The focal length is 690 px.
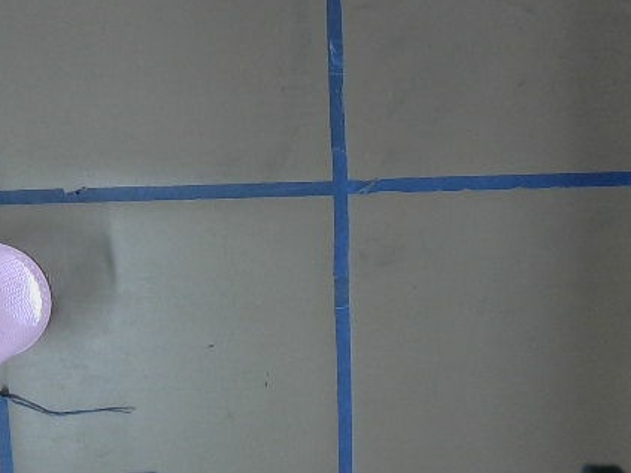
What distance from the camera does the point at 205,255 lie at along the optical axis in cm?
48.2

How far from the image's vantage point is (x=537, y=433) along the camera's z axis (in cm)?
49.4

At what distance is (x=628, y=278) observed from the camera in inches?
18.92

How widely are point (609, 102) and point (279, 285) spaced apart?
0.839 ft

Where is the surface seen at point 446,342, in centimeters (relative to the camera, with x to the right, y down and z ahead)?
(9.2, 7.4, 48.7)

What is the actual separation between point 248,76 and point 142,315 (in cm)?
18.1

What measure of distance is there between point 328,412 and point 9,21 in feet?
1.137

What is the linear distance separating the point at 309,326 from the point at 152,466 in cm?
15.3

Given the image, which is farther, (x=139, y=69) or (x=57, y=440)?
(x=57, y=440)

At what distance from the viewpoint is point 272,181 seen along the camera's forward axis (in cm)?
47.6

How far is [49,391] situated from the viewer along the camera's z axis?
49.5 cm

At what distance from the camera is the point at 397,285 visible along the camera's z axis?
0.483m

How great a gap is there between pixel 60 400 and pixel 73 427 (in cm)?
2.2

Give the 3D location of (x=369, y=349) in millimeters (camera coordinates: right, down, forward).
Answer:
(38, 80, 489)

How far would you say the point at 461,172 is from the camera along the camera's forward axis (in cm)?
47.4

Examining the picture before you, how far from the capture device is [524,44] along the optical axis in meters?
0.463

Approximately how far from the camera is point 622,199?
1.556 ft

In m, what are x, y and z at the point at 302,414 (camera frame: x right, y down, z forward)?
(-0.010, 0.127, 0.495)

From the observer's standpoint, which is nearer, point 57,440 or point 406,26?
point 406,26

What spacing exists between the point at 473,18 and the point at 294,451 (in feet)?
1.064
